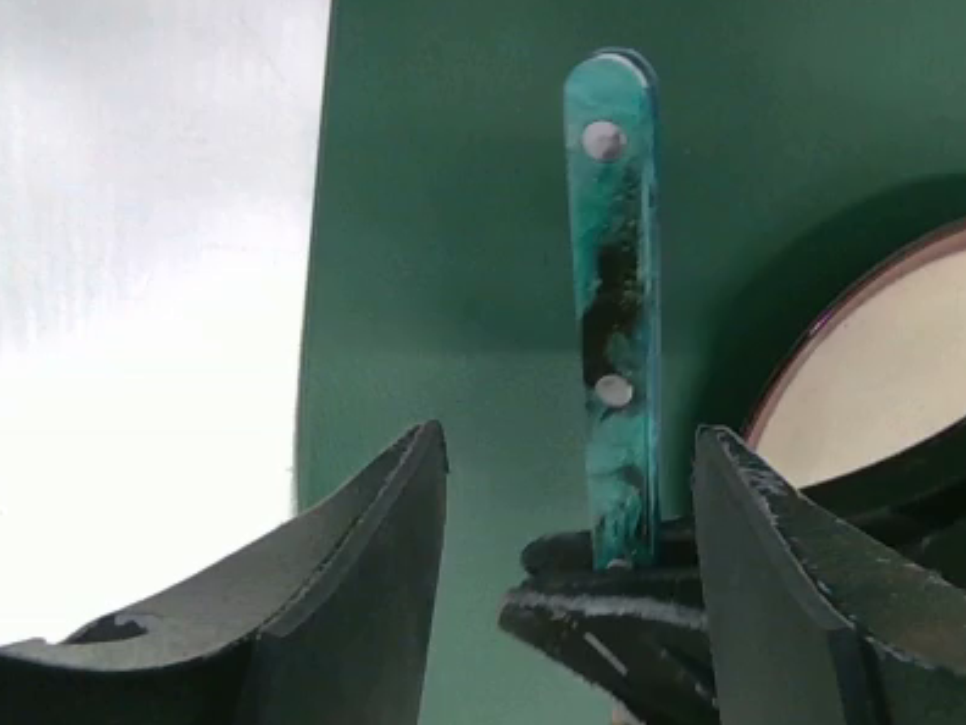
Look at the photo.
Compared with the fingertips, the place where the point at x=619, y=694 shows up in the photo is lower.
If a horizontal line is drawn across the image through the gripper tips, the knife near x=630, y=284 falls above it.
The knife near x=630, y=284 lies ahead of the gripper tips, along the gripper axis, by 20mm.
